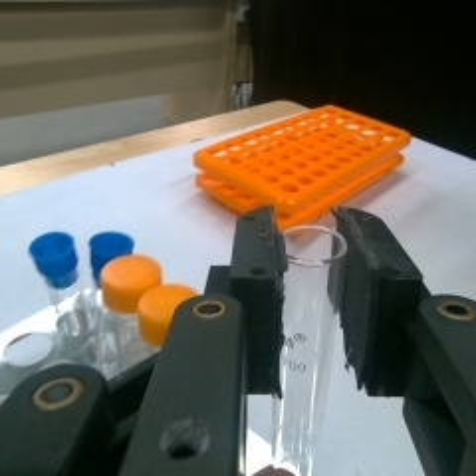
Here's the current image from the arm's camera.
**Suppose the blue cap @ (52,244) stays put and the orange-capped tube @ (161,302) is blown toward it. Would the orange-capped tube drift to the right in the photo?**
no

**If a robot mixed up left and right and fetched what it thought was the right one of the orange-capped tube and the blue cap @ (52,244) in this image, which would it bring, the blue cap @ (52,244) or the orange-capped tube?**
the blue cap

